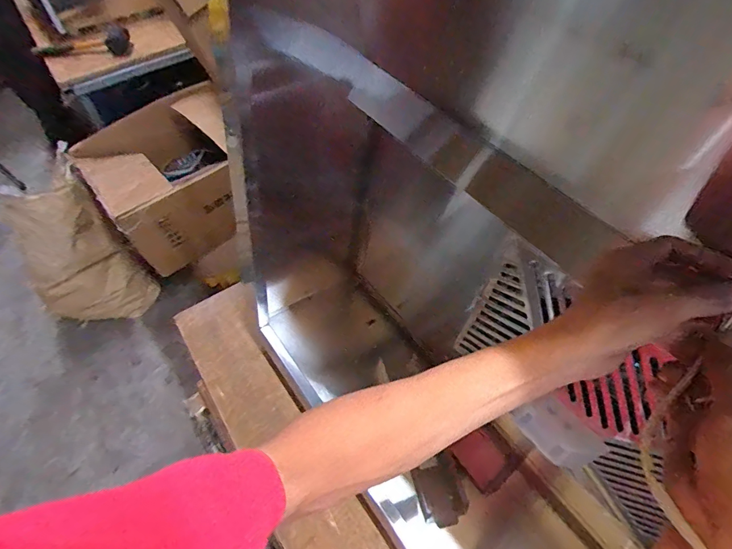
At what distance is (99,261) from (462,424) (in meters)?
1.605

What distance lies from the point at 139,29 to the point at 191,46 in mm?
220

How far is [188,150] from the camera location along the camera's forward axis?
64.04 inches

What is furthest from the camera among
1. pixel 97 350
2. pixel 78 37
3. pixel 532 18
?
pixel 97 350

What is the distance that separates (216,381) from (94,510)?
1.974ft

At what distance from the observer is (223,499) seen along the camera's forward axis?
289mm

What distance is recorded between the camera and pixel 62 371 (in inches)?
62.73

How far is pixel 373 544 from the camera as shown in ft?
2.186

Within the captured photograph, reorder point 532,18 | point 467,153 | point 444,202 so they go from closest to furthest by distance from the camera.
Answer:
point 532,18 → point 467,153 → point 444,202

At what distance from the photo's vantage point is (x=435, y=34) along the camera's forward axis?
68.6 centimetres

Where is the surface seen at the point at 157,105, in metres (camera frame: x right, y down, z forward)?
(-0.732, -0.592, 1.473)

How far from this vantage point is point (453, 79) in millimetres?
757

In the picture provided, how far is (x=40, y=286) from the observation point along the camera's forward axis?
5.205 feet

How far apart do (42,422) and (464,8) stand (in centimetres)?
181.1

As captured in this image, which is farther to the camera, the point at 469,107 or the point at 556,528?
the point at 556,528

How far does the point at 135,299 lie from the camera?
5.505 ft

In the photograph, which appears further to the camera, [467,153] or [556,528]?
[556,528]

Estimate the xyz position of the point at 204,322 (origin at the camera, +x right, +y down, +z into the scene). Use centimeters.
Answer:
(-34.1, 10.2, 89.0)

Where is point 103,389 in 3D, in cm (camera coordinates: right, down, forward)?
(-97.4, 42.5, 156.2)

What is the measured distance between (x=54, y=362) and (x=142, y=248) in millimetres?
582

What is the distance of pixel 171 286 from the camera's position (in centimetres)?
166.7

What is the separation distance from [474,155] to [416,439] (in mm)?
697

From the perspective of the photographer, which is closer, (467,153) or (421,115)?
(421,115)
